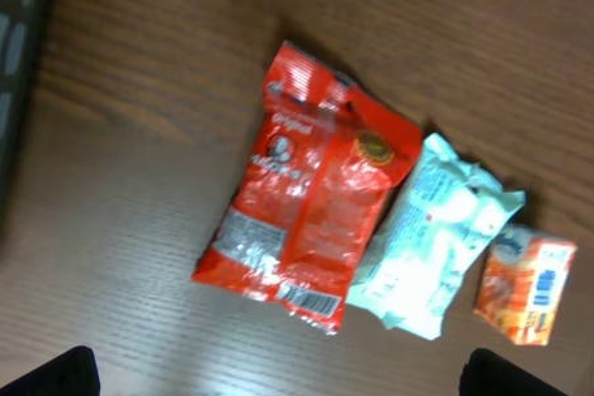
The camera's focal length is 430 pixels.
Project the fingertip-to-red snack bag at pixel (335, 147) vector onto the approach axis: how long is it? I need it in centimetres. Approximately 18.2 cm
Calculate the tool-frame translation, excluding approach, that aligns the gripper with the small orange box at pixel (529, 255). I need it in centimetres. Right 16.6 cm / down 6.9 cm
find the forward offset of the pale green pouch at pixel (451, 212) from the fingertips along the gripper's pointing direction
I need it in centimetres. Approximately 18.8 cm
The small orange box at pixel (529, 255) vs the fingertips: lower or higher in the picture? Higher
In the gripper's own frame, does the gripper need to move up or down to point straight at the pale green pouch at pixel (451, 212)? Down
